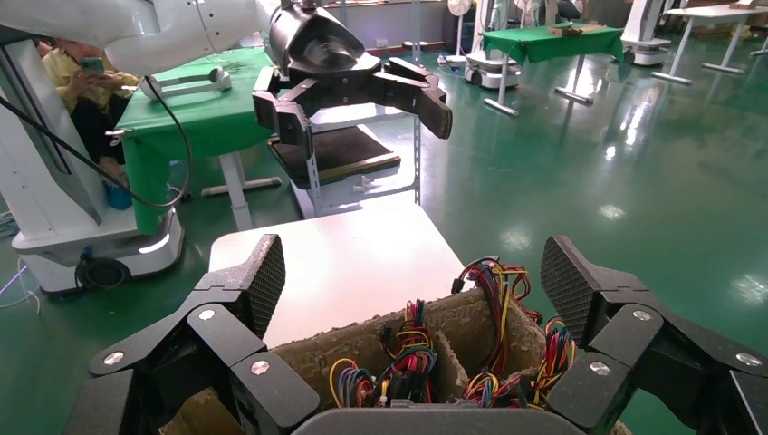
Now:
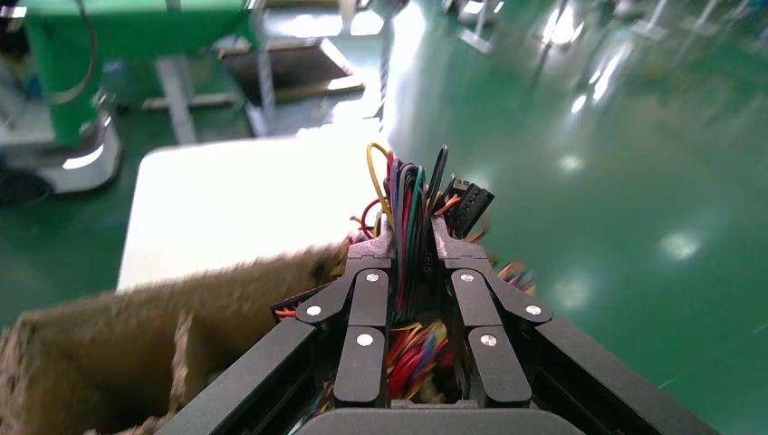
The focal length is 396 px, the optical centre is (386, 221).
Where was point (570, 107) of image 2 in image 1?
[602, 156]
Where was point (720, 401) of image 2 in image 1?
out of view
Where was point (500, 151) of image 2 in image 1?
[537, 206]
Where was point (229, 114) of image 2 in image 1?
[277, 193]
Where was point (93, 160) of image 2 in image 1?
[162, 246]
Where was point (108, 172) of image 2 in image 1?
[174, 256]
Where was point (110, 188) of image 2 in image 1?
[175, 270]
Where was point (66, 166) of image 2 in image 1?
[141, 252]
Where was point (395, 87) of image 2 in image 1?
[427, 155]
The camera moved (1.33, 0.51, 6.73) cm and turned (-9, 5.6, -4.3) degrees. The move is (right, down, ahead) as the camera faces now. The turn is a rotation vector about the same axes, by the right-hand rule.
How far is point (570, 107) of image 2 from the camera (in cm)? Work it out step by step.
Same point in image 1: (602, 156)
Lens distortion: small
With the camera's turn undone = (602, 156) rotated by (9, -5.6, 4.3) degrees = (567, 110)
Disparity in x = 567 − 570 = -3 px, too small to triangulate
Estimated depth ≈ 254.5 cm
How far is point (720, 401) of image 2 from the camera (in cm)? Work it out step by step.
Same point in image 1: out of view, so can't triangulate
Estimated depth ≈ 120.2 cm
